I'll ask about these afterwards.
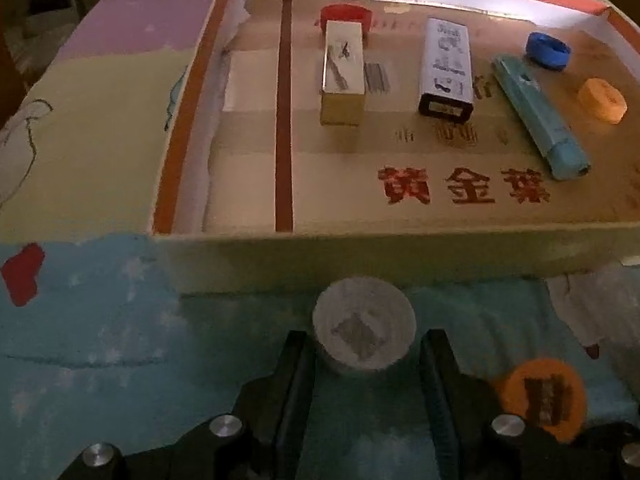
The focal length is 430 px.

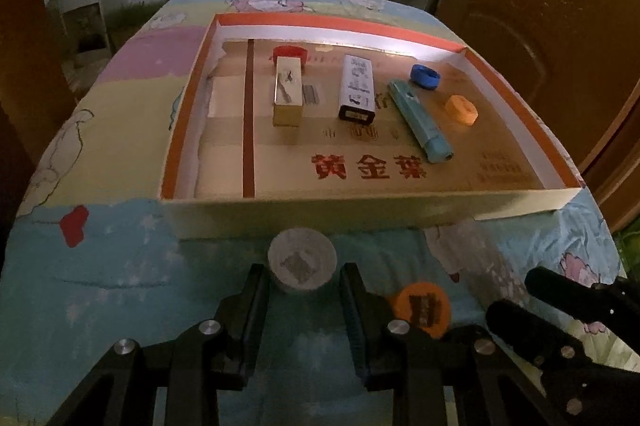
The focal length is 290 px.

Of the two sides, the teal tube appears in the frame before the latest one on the right.
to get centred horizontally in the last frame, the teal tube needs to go left.
